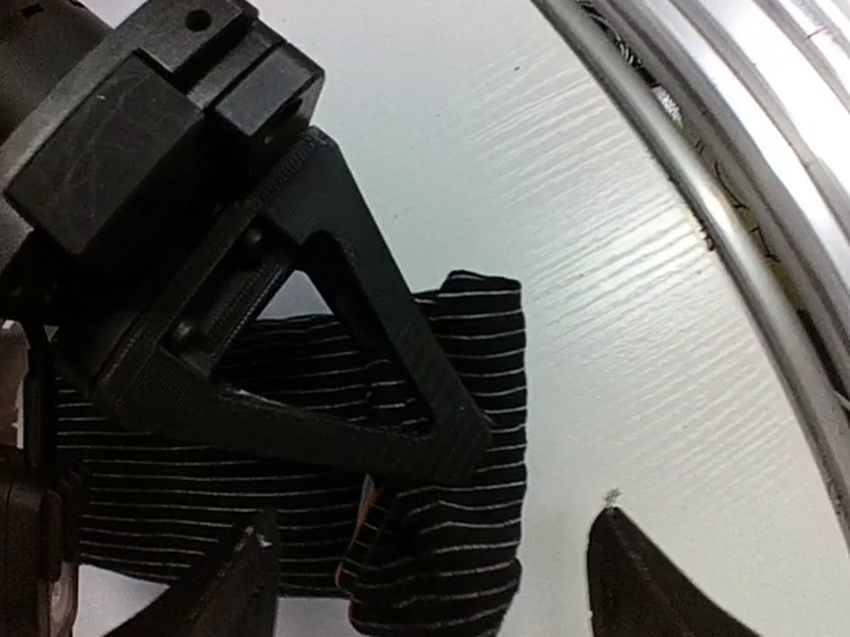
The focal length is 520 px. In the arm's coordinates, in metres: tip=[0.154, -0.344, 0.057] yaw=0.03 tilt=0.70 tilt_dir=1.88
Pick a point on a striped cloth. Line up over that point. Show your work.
Striped cloth: pixel (420, 556)
Spot straight below the gripper: (454, 517)
Error right in the picture: about -0.008 m
Error up in the picture: about -0.011 m
Picture right, in the arm's axes = (cos(yaw), sin(yaw)) = (cos(0.03), sin(0.03)) = (1.000, 0.030)
Picture up, in the arm's axes = (-sin(yaw), cos(yaw)) = (-0.030, 1.000)
Move = error right * picture right + error up * picture up = -0.008 * (1.000, 0.030) + (-0.011) * (-0.030, 1.000) = (-0.008, -0.011) m
New position = tip + move = (0.154, -0.344) + (-0.008, -0.011) = (0.146, -0.355) m
Length of the move = sqrt((-0.008)^2 + (-0.011)^2) = 0.014 m
Lined up already (within 0.02 m)? 0.014 < 0.02, so yes
